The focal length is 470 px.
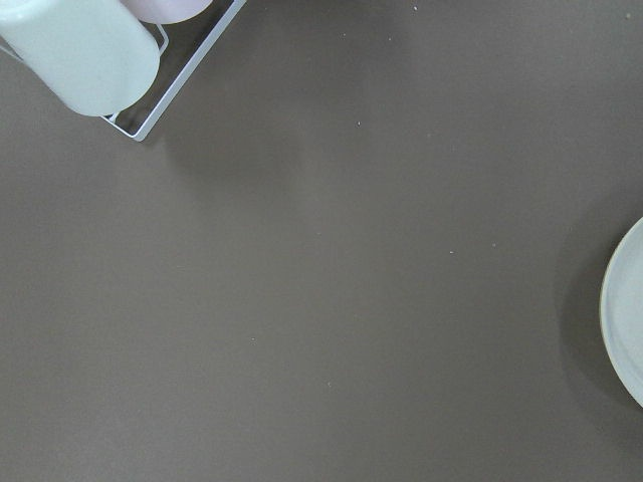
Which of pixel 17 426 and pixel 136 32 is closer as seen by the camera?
pixel 136 32

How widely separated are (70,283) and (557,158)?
16.65 inches

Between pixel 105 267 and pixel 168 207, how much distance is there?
0.073 m

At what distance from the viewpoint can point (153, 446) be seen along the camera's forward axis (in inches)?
15.35

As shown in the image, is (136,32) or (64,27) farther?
(136,32)

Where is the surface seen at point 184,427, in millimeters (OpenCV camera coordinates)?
(-115, 153, 390)

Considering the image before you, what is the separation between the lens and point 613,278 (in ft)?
1.246

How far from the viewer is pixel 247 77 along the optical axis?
39.8 cm

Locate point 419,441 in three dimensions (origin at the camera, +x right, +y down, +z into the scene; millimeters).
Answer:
(81, 164, 387)

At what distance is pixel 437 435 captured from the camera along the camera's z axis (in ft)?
1.269

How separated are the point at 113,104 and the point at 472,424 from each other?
36.4 centimetres

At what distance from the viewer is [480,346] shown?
1.274 feet

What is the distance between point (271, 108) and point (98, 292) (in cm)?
21.3

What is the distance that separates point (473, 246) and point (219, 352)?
0.230 m

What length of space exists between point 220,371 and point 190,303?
0.062m

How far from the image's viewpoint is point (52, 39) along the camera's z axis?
0.255m

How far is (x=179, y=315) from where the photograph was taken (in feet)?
1.288

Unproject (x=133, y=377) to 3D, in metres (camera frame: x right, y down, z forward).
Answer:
(-0.158, 0.112, 0.392)

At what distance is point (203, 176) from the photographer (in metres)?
0.396

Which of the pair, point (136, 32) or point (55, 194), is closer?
point (136, 32)

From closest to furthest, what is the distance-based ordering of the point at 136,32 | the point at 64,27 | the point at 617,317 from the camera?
the point at 64,27 → the point at 136,32 → the point at 617,317

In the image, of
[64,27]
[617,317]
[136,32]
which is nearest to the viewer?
[64,27]

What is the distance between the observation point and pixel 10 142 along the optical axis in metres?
0.399
